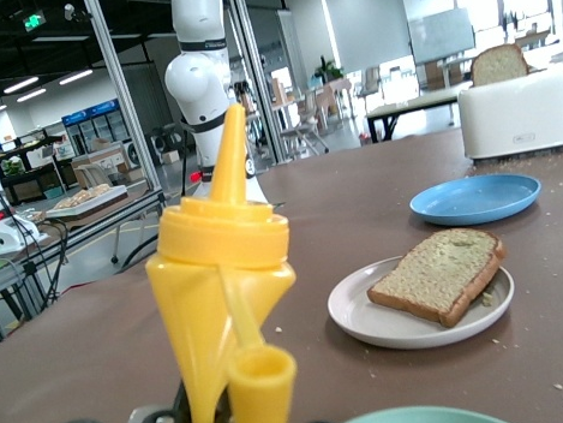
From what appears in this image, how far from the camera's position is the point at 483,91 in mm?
1000

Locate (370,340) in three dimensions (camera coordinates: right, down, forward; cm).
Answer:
(8.9, 13.1, 47.5)

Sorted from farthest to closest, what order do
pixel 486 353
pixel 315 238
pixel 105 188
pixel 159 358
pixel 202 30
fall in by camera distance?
pixel 105 188, pixel 202 30, pixel 315 238, pixel 159 358, pixel 486 353

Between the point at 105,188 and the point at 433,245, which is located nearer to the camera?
the point at 433,245

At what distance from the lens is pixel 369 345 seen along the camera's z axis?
0.490 metres

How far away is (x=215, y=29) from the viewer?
1030 millimetres

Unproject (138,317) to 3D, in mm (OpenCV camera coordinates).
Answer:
(-223, 166, 709)

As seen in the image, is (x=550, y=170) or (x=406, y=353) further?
(x=550, y=170)

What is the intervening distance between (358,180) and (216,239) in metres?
1.071

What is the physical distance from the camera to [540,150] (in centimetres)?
99.3

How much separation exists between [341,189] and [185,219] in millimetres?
1028

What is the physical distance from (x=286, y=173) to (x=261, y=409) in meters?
1.468

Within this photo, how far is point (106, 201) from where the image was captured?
2033mm

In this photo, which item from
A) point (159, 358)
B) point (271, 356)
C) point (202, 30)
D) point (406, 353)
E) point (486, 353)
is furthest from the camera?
point (202, 30)

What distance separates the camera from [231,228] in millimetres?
134

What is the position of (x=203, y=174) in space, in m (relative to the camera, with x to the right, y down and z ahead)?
(-0.185, -0.086, 1.091)

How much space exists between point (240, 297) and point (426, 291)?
424 millimetres

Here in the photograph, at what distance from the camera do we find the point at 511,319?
474 mm

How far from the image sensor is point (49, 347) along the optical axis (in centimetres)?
68.3

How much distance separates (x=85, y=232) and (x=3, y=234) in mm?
282

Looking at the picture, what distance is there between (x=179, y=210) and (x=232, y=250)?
0.021m

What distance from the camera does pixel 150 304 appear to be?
0.750 metres

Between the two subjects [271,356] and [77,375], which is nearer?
[271,356]
